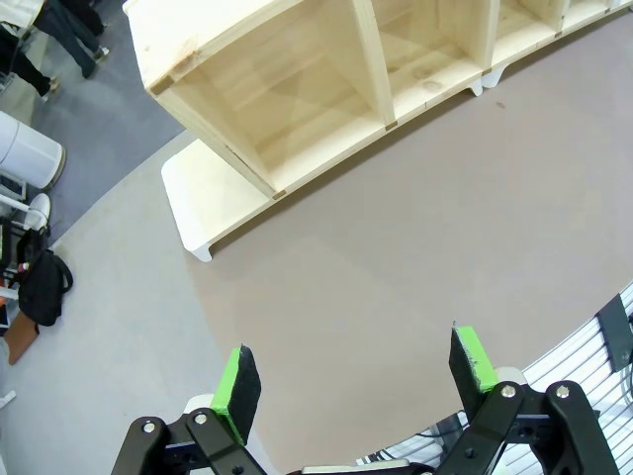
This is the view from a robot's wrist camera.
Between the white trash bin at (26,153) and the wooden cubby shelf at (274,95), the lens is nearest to the wooden cubby shelf.
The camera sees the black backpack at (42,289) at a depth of 171.7 cm.
